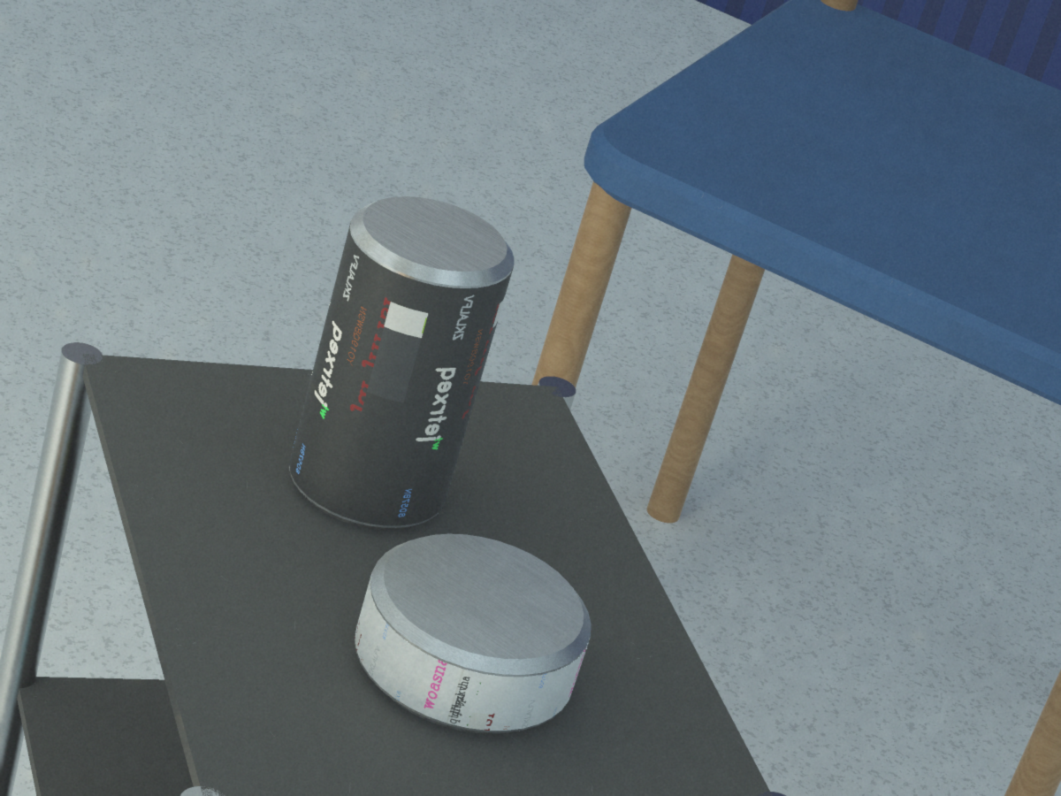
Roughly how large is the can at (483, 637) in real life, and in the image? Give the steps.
Actual span ≈ 8.3 cm
Edge pixels: (364, 598), (578, 669)
Span in the image = sqrt((578 - 364)^2 + (669 - 598)^2) = 225 px
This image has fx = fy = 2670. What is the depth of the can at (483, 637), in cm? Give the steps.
Distance from the camera = focal length * actual span / span in the image = 2670 * 8.3 / 225 = 98.5 cm
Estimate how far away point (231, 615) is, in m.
1.004
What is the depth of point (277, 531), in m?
1.059
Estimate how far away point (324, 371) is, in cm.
105.7
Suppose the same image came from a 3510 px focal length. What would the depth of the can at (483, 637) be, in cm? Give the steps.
Distance from the camera = focal length * actual span / span in the image = 3510 * 8.3 / 225 = 129.5 cm
